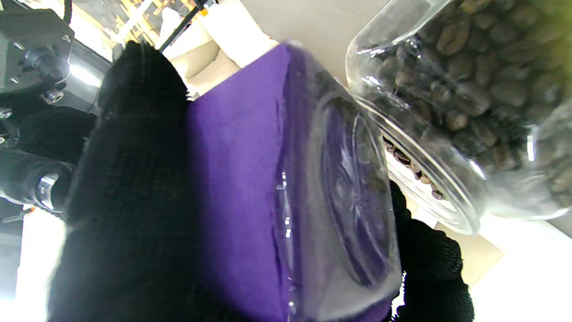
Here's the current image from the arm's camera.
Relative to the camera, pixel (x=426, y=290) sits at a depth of 9.6cm.
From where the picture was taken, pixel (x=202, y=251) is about 5.8cm away.
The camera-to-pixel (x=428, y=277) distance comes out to 9.6cm.
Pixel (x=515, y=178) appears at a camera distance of 8.5cm.
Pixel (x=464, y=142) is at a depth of 8.6cm.
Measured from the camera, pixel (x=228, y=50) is 96.7cm away.
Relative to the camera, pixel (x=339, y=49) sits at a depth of 49.5cm.
